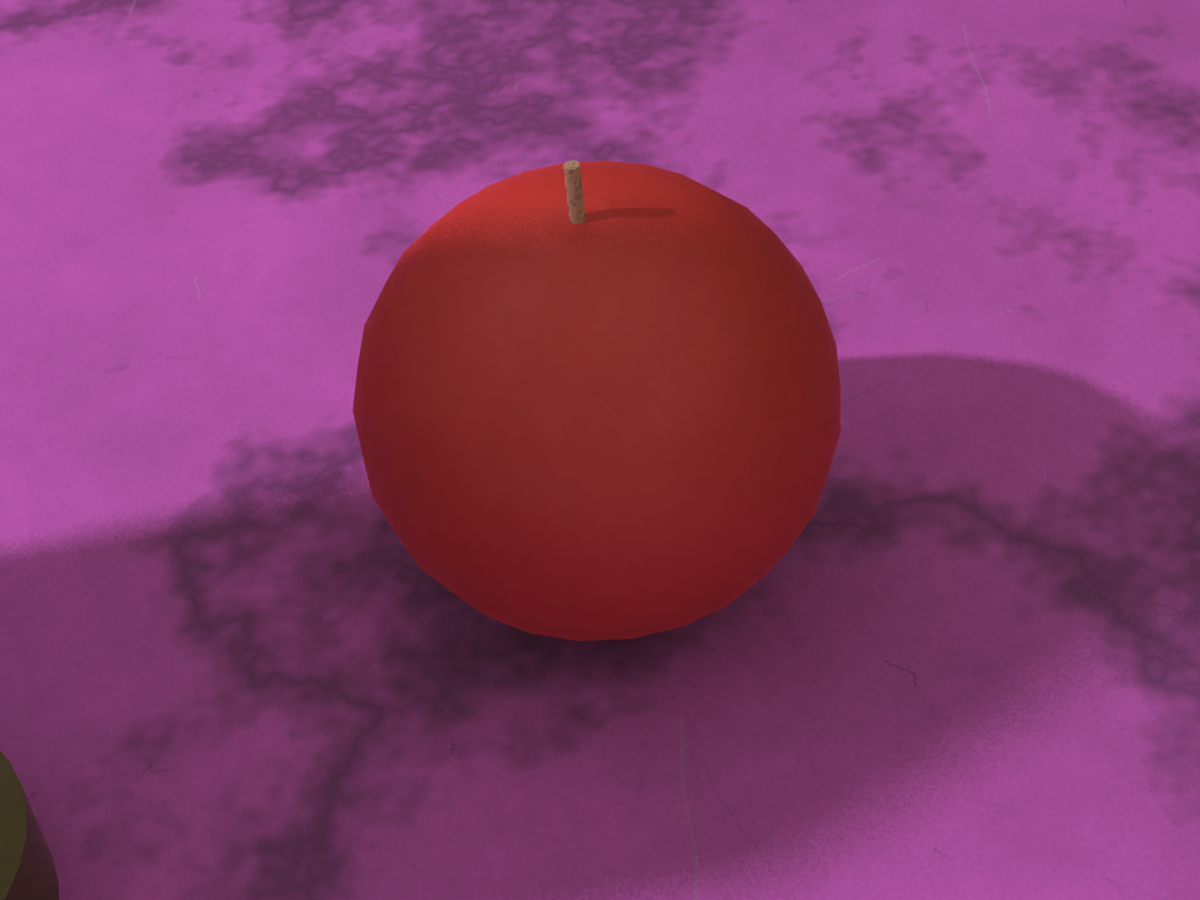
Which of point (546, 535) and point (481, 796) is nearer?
point (546, 535)

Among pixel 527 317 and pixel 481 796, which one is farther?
pixel 481 796

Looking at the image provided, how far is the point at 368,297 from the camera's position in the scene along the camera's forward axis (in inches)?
17.14

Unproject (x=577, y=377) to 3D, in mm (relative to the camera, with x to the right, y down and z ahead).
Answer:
(-3, -11, 308)

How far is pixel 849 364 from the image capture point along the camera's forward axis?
1.334ft

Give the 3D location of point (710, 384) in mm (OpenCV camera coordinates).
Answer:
(17, -10, 311)

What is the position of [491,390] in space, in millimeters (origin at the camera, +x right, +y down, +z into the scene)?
(-16, -9, 311)

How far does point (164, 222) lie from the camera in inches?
18.18

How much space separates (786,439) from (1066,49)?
20.3 cm

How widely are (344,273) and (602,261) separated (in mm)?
138

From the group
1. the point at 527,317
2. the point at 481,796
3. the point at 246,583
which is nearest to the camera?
the point at 527,317

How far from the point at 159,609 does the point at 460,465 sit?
8.6cm

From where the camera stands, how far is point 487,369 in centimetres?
31.2

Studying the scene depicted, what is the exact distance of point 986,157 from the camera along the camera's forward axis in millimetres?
454

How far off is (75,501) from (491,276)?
0.395 feet

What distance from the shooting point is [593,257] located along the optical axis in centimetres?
31.6

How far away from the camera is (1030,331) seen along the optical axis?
0.41 metres

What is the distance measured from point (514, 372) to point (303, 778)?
8.1cm

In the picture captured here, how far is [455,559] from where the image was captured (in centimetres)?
32.6

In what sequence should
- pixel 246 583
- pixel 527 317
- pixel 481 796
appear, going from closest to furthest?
pixel 527 317, pixel 481 796, pixel 246 583

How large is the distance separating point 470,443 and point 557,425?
0.01 meters

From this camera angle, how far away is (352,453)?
39.9 centimetres
